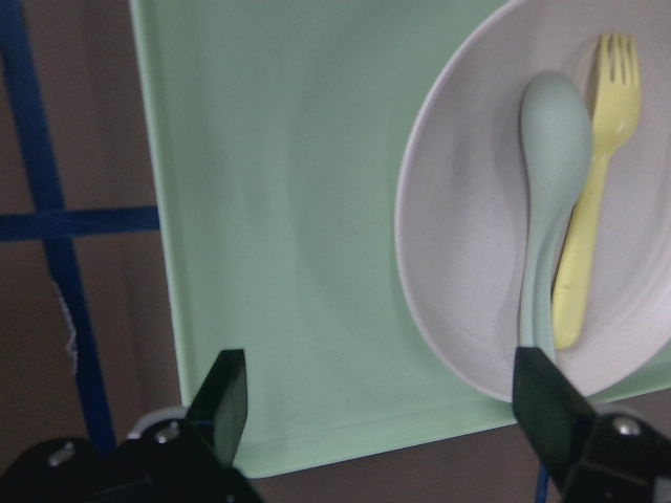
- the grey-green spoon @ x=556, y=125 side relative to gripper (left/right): right
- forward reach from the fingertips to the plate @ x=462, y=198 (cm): 8.7
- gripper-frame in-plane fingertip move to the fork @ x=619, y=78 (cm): 11.7 to the right; 10.3 up
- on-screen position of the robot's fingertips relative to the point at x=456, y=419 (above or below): above
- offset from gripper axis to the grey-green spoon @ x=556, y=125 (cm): 8.4 to the right; 8.0 up
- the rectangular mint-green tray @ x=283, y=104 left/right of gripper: left
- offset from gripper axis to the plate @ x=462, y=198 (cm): 4.3 to the right; 4.6 up
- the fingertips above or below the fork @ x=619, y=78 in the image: below
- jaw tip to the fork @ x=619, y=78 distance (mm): 185
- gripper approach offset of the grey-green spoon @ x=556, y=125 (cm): 8.6
